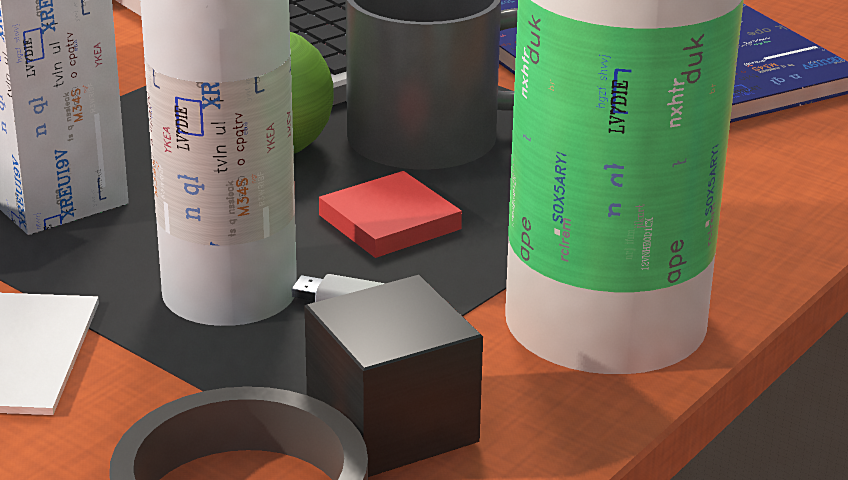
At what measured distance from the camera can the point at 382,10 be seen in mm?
909

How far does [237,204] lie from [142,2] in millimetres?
91

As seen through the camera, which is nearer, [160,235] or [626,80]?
[626,80]

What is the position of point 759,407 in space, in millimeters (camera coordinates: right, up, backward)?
(321, -160, -1666)

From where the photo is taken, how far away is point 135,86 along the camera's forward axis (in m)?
0.963

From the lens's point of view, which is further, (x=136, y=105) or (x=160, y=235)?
(x=136, y=105)

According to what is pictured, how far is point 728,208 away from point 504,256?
0.401 feet

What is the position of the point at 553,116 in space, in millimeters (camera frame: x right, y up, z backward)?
(50, 48, -678)

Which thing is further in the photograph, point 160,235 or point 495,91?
point 495,91

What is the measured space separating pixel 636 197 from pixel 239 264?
172 millimetres

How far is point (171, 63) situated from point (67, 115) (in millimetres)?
126

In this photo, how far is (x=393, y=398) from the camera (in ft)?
2.120

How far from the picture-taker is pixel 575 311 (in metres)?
0.712

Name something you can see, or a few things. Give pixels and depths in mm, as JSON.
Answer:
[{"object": "mug", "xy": [424, 80], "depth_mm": 855}, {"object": "tile", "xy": [390, 213], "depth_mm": 818}]

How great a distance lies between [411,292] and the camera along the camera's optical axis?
679mm

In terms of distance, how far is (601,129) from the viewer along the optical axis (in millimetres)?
669

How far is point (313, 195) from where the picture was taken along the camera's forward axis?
33.61 inches

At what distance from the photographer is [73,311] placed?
75.2 cm
